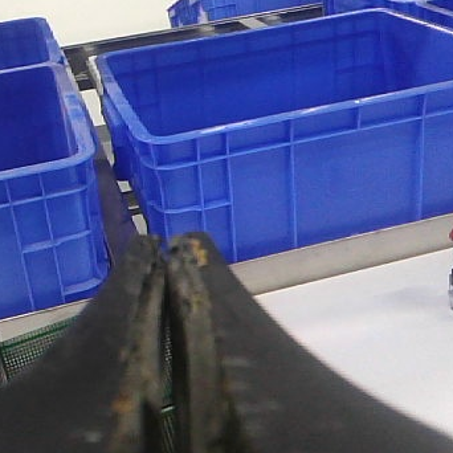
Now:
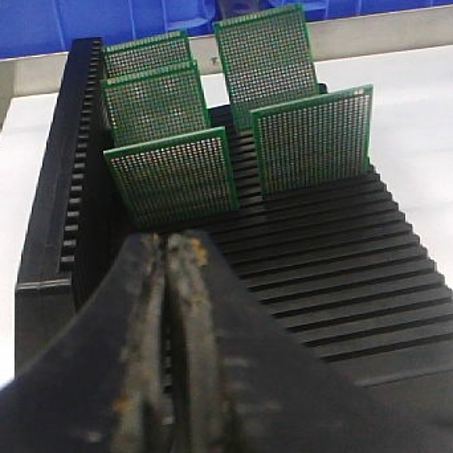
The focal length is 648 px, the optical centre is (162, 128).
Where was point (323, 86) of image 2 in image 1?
hidden
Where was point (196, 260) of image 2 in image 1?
on the gripper
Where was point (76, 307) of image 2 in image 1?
out of view
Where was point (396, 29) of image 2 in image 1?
[271, 271]
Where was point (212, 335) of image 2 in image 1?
on the gripper
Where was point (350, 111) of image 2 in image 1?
hidden
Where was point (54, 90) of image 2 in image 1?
out of view
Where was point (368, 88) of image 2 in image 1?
hidden
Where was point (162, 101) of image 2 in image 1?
hidden
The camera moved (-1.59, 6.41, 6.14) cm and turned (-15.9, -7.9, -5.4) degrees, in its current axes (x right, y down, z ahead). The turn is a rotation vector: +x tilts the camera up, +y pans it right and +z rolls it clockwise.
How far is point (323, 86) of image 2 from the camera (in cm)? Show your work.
Same point in image 1: hidden, so can't triangulate
Depth by eye ≈ 45.9 cm
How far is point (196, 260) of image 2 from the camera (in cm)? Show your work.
Same point in image 1: it moves with the camera, so can't triangulate
Depth by eye ≈ 9.9 cm
